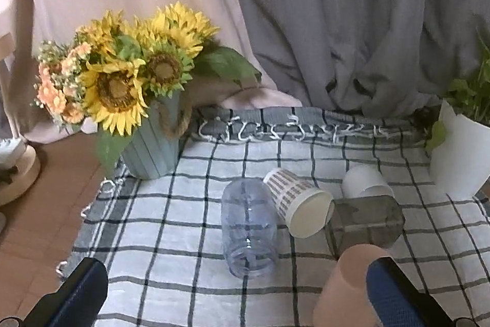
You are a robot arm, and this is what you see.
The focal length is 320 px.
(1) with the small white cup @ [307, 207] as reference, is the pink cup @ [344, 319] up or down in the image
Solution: down
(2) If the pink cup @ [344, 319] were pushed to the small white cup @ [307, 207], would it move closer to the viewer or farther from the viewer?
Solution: farther
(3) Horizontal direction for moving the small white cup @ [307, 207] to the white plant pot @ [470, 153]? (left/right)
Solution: right
